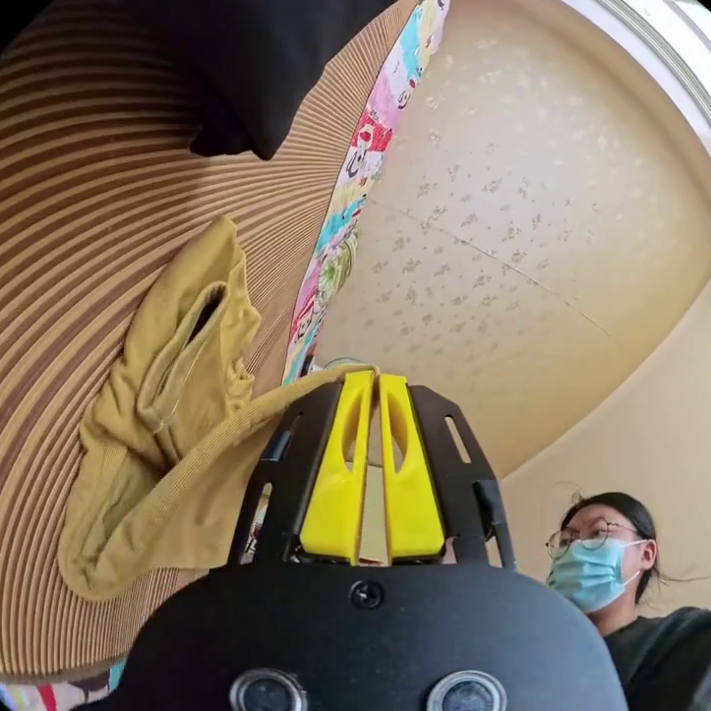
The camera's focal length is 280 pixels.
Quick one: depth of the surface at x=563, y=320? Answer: About 1.49 m
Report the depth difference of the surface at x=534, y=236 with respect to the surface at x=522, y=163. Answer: About 0.21 m
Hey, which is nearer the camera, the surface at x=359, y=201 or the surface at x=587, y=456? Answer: The surface at x=359, y=201
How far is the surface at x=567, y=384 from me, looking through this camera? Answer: About 1.78 m
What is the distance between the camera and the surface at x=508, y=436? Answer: About 2.22 m
